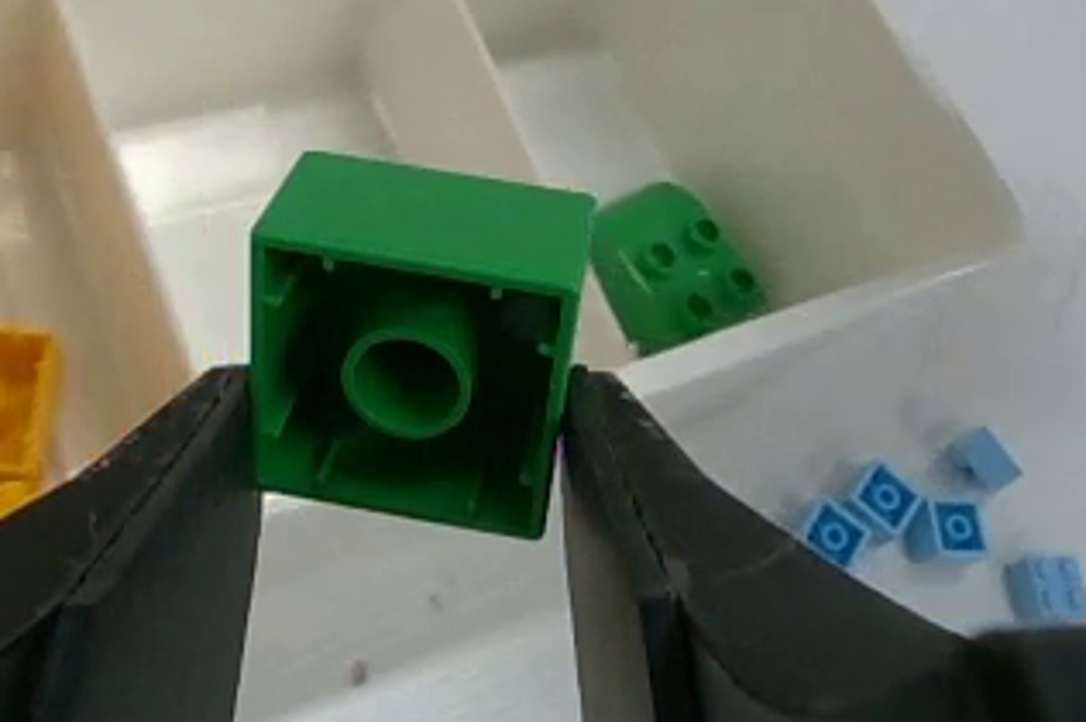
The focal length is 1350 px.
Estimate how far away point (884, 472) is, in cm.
35.4
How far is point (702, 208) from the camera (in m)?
0.360
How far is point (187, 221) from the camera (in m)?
0.334
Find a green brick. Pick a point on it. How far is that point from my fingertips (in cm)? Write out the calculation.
Where the fingertips would meet: pixel (431, 400), depth ≈ 14.9 cm
Green brick: pixel (414, 293), depth ≈ 13.6 cm
Forward = object depth − fingertip depth = 13.6 − 14.9 = -1.3 cm
Right of the fingertips ≈ -0.1 cm
Down from the fingertips ≈ -1.2 cm
Straight-line distance = √(forward² + right² + down²) = √((-1.3)² + (-0.1)² + (-1.2)²) = 1.8 cm
